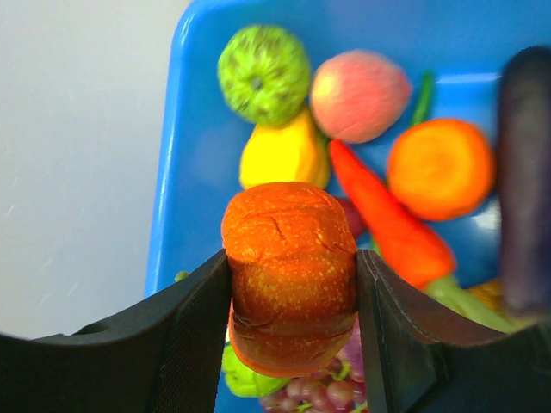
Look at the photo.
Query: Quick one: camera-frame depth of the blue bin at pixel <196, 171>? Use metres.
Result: 0.32 metres
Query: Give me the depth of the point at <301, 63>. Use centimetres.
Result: 27 centimetres
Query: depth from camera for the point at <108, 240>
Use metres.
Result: 0.37 metres
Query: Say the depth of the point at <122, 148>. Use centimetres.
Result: 39 centimetres
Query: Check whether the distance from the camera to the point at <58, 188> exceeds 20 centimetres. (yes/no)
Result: Yes
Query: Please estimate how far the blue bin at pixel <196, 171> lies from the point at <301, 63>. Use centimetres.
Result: 12 centimetres
